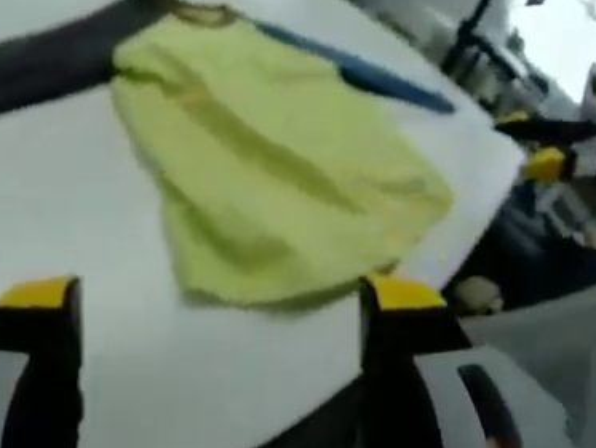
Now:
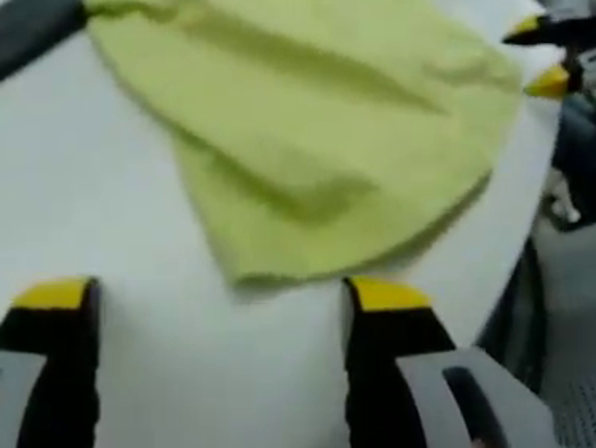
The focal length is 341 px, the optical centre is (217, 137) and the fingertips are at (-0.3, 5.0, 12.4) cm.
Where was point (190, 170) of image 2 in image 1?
[168, 213]
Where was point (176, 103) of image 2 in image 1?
[168, 163]
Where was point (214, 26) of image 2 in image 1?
[209, 110]
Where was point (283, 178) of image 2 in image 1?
[232, 233]
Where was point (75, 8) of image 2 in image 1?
[105, 64]
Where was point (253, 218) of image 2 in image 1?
[206, 254]
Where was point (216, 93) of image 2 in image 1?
[198, 164]
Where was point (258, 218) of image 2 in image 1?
[209, 255]
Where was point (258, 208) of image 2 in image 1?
[210, 248]
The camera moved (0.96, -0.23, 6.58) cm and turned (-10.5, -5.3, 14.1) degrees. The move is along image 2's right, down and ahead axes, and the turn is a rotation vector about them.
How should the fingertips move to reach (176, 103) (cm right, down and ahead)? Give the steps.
In image 1: (168, 163)
Lens distortion: small
Corrected for the turn = (168, 163) rotated by (10.5, 5.3, -14.1) degrees = (200, 108)
Parallax in x = 200 - 176 = 24 px
Pixels from centre = 200 - 217 = -17 px
Depth = (focal length · move right - pixels from centre · move ahead) / parallax = (341 · 0.96 - (-17) · 6.58) / 24 = (327.36 - (-111.86)) / 24 = 439.22 / 24 = 18.3 cm
Right of the camera = (x - centre x) · depth / focal length = (176 - 217) · 18.3 / 341 = -2.2 cm
Down from the camera = (y - centre y) · depth / focal length = (103 - 137) · 18.3 / 341 = -1.8 cm
From the fingertips = (right, down, depth) - fingertips = (-2.2, -1.8, 18.3) - (-0.3, 5.0, 12.4) = (-1.9, -6.8, 5.9) cm
Between the fingers? no
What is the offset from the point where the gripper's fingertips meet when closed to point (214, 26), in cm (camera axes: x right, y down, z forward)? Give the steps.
In image 1: (209, 110)
Lens distortion: too large to triangulate
Estimated depth ≈ 21.3 cm
Right of the camera ≈ -0.2 cm
Down from the camera ≈ -7.2 cm
From the fingertips = (right, down, depth) - fingertips = (-0.2, -7.2, 21.3) - (-0.3, 5.0, 12.4) = (0.1, -12.2, 8.9) cm
Between the fingers? no
